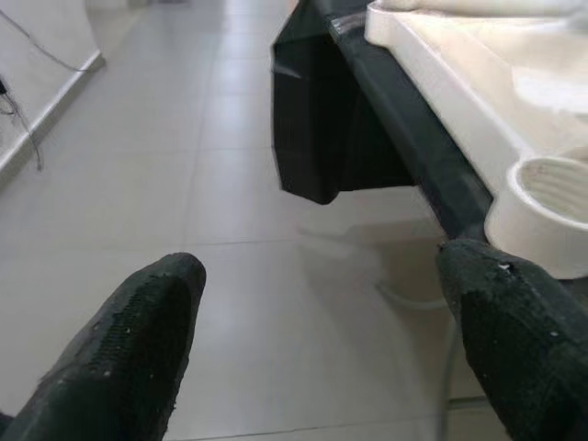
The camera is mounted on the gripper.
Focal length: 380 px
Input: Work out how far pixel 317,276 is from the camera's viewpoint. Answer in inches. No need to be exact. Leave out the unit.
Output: 40
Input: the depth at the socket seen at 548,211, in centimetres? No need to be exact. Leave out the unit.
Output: 17
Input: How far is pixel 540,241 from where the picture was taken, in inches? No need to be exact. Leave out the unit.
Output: 7
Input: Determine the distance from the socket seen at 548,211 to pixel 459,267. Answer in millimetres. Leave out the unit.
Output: 108
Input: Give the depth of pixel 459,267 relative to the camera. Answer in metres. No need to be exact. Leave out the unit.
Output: 0.09
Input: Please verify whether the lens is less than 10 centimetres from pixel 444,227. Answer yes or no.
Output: No.
